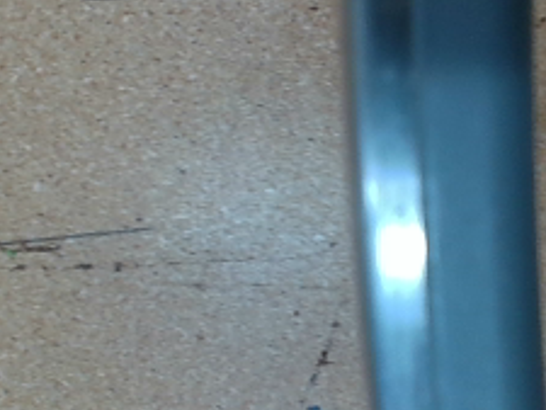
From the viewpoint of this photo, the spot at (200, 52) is 0.268 metres away.
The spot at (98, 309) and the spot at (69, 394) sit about 0.037 metres from each other.
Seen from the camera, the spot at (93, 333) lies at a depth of 0.289 metres.
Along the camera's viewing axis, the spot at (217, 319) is 0.285 metres out.
